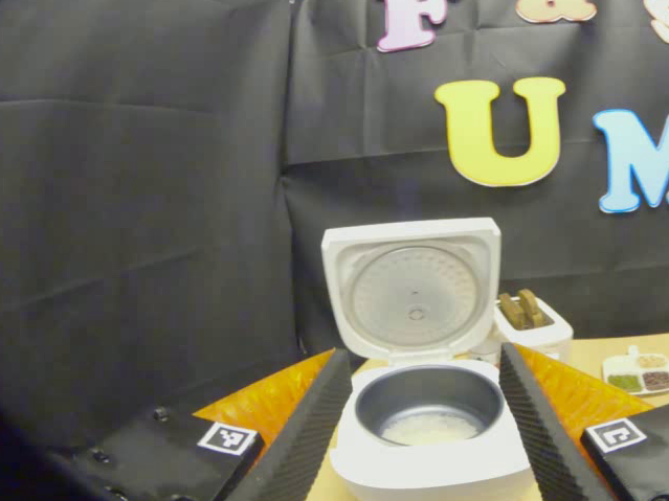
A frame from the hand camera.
pixel <530, 96> or pixel <298, 291> nearer camera = pixel <530, 96>
further back: pixel <606, 217> or pixel <305, 106> = pixel <305, 106>
measured depth of pixel <384, 86> (inches) = 36.3
camera range to pixel <159, 84> (inches) = 28.6
